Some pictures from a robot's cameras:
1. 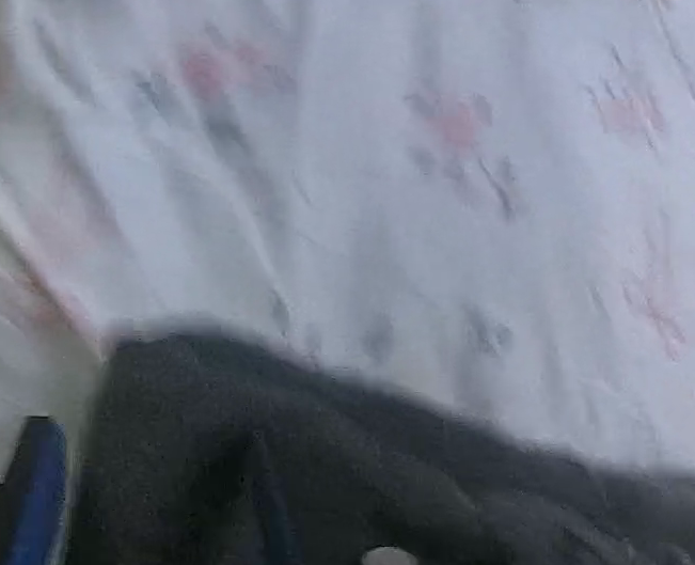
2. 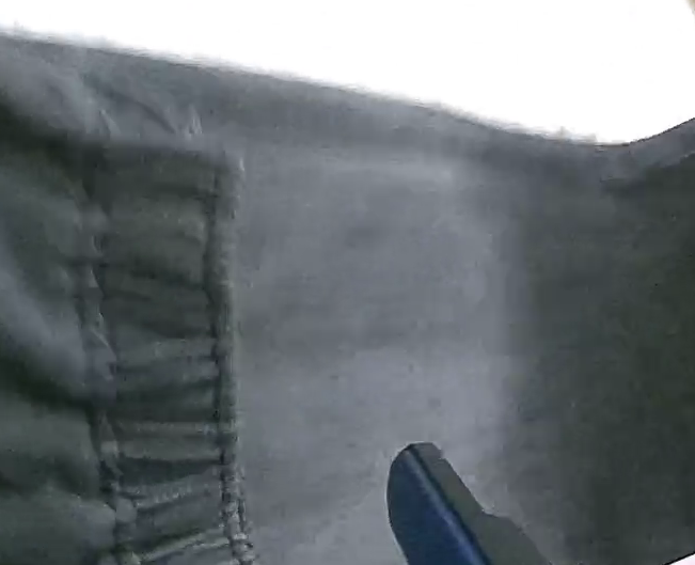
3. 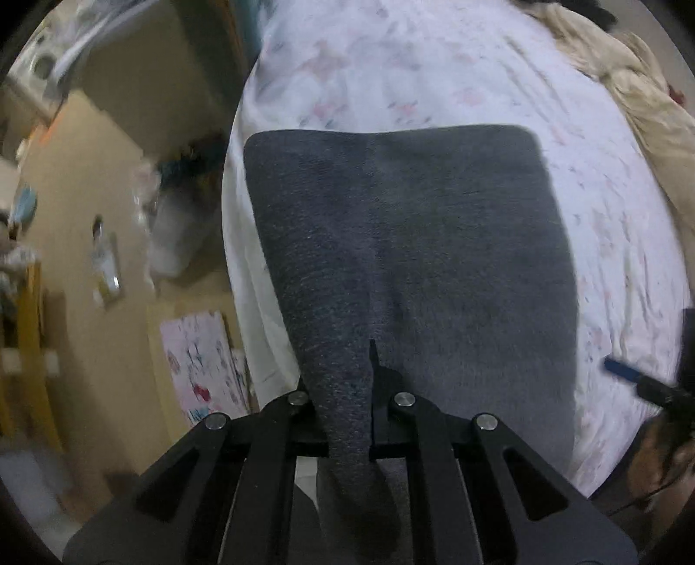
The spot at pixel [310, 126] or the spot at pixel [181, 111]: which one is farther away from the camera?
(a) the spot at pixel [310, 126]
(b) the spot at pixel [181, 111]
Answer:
b
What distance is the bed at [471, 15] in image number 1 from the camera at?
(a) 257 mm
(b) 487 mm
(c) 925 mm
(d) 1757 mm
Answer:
a
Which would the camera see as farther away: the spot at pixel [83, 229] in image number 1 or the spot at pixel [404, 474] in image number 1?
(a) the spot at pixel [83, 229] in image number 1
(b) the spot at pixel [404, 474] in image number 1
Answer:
a
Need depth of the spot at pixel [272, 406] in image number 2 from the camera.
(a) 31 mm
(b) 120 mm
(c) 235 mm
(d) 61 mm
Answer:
c
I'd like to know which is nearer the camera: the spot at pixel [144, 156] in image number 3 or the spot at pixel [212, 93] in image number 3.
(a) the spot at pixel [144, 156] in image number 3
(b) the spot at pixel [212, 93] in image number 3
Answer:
b
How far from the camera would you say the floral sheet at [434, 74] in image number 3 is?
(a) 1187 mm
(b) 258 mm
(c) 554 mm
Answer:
b
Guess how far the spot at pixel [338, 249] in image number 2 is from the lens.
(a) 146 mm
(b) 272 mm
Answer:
b
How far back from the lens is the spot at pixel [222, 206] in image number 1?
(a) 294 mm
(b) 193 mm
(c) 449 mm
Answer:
b
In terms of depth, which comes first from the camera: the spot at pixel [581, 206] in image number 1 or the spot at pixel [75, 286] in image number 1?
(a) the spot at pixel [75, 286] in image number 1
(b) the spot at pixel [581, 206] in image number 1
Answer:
a
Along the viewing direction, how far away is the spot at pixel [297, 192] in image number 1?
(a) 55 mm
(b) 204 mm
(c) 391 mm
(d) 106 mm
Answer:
b
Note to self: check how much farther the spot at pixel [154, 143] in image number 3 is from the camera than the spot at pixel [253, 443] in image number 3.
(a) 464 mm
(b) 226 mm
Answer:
a
